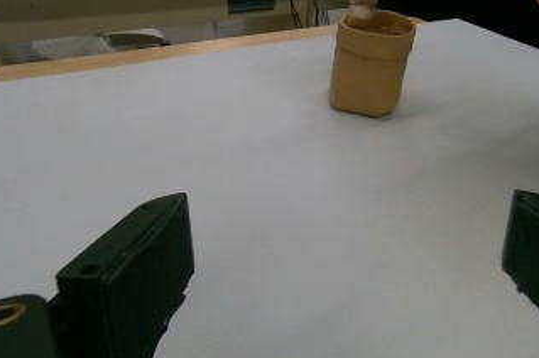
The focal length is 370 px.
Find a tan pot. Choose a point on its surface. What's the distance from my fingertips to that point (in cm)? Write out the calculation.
Where the fingertips would meet: pixel (339, 211), depth ≈ 11.4 cm
Tan pot: pixel (374, 48), depth ≈ 29.5 cm
Ahead = object depth - fingertip depth = 29.5 - 11.4 = 18.1 cm
Right of the fingertips ≈ 4.4 cm
Down from the fingertips ≈ -12.0 cm
Straight-line distance = √(ahead² + right² + down²) = √(18.1² + 4.4² + (-12.0)²) = 22.2 cm
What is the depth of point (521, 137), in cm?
33.5
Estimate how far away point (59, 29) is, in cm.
114.5
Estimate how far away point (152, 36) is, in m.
1.783
